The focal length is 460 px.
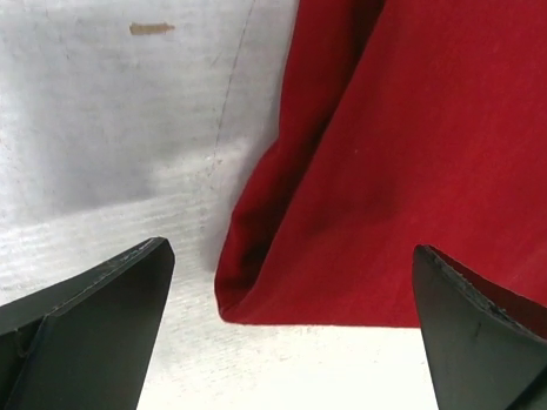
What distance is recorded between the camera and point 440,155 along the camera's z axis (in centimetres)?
16.7

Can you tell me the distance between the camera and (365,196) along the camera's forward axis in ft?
0.565

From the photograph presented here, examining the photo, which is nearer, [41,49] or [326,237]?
[41,49]

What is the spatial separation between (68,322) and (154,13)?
9.0 cm

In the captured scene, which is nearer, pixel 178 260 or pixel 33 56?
pixel 33 56

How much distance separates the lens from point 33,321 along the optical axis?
8.4 cm

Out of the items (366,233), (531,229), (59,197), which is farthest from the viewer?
(531,229)

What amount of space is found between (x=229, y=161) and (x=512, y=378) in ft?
0.397

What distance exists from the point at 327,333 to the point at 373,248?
0.294 ft

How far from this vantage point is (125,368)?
0.387ft

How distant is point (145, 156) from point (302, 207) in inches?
2.25

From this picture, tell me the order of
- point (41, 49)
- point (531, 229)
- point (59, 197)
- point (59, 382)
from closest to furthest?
1. point (59, 382)
2. point (41, 49)
3. point (59, 197)
4. point (531, 229)

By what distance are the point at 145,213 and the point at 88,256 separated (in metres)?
0.027

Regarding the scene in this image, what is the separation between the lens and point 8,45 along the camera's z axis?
129 millimetres

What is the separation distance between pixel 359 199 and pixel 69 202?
0.102 m

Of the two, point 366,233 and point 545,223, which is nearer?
point 366,233

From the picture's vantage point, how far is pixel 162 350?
0.219 m

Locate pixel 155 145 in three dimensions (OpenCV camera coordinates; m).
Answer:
(-0.039, -0.020, 0.159)

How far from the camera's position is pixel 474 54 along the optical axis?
0.147 m

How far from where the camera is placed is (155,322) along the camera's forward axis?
14.1cm

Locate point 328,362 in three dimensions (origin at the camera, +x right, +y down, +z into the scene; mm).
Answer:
(33, 93, 272)

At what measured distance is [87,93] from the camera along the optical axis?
142 mm

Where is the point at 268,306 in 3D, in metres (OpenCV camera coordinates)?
(-0.002, 0.040, 0.185)
